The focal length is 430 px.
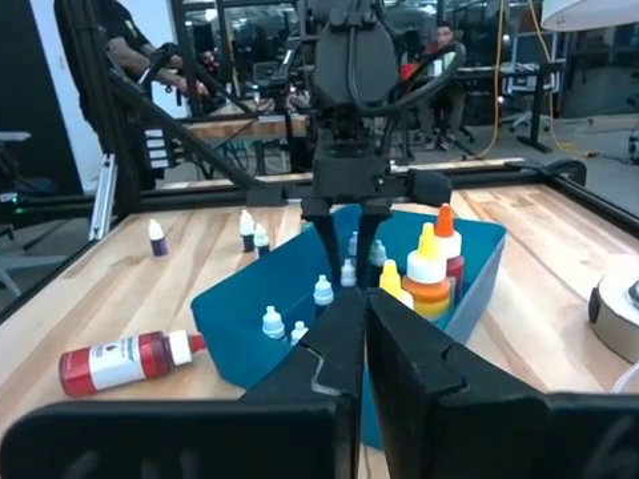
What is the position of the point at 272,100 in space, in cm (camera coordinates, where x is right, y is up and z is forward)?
(-19.1, 56.6, 178.1)

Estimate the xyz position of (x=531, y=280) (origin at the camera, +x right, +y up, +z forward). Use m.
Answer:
(0.222, -0.042, 0.451)

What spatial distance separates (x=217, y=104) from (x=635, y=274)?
1.77m

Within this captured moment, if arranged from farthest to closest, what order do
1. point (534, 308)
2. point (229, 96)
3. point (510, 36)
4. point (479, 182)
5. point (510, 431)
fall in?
point (510, 36), point (229, 96), point (479, 182), point (534, 308), point (510, 431)

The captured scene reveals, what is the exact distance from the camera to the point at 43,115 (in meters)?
3.16

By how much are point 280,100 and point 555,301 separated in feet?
4.90

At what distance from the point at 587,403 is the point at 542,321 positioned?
1.300 feet

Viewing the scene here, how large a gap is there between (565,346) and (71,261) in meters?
0.59

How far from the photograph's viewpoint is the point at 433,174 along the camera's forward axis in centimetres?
38.3

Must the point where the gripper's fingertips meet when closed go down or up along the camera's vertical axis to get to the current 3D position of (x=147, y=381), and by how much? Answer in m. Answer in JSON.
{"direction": "down", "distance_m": 0.097}

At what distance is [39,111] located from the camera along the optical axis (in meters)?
3.14

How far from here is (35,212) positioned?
780 mm

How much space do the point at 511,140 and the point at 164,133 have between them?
3.65 metres

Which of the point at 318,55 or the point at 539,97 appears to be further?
the point at 539,97

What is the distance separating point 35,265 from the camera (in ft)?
8.01

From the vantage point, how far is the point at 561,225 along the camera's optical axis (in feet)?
1.87

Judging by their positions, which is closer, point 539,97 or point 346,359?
point 346,359

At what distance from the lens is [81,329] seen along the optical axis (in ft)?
1.43

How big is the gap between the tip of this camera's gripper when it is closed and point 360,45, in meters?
0.26

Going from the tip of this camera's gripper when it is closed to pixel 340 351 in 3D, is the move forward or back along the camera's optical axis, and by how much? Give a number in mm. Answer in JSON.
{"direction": "back", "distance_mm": 36}

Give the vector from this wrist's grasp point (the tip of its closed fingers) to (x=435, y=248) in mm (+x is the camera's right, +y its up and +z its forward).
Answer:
(63, 12, 177)

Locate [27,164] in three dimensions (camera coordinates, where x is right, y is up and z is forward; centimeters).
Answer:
(-213.1, 54.9, 321.7)

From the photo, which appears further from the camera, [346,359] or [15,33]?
[15,33]

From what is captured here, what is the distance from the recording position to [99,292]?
19.92 inches

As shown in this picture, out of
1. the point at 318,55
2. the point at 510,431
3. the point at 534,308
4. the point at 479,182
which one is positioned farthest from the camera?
the point at 479,182

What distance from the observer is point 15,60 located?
3002mm

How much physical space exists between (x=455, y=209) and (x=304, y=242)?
31.2 centimetres
